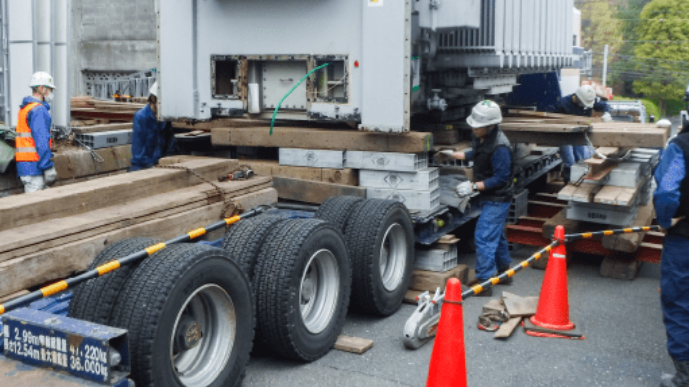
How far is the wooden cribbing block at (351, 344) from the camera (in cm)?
518.0
